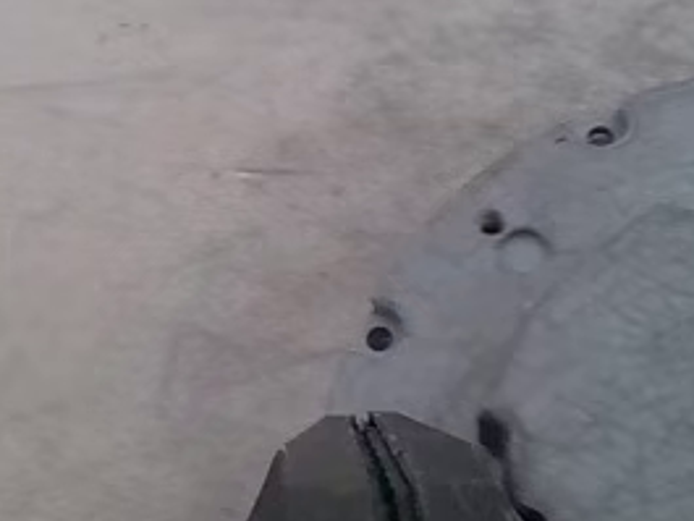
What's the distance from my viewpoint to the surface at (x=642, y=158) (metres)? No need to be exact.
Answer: 0.12 metres
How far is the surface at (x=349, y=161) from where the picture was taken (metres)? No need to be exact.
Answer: 0.19 metres
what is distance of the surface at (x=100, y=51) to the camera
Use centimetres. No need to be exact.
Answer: 22 centimetres
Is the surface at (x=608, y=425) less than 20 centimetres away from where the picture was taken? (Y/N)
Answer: Y
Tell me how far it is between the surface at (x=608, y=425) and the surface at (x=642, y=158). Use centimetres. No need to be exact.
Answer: 4 centimetres
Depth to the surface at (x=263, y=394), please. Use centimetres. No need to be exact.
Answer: 15 centimetres
